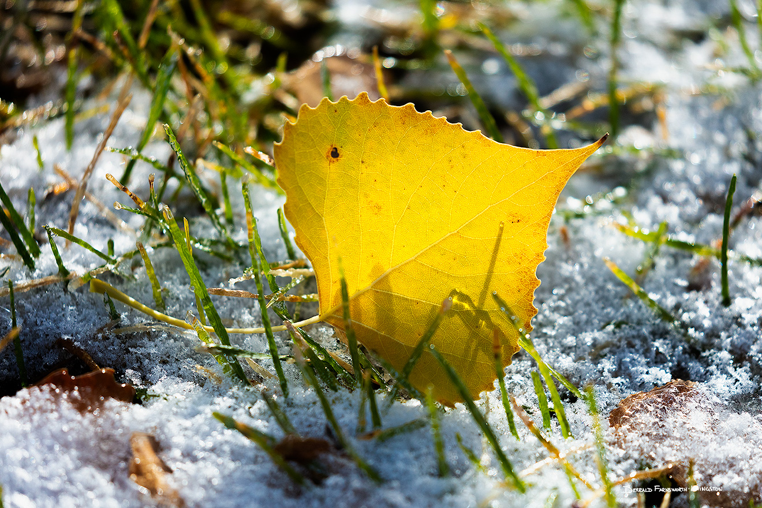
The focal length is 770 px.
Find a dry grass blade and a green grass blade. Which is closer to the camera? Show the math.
Dry grass blade: pixel (98, 150), depth ≈ 16.4 cm
Green grass blade: pixel (264, 303), depth ≈ 13.5 cm
Comparison: 13.5 < 16.4
Closer to the camera: green grass blade
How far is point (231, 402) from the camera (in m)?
0.133
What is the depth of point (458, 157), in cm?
13.2
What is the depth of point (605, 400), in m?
0.142
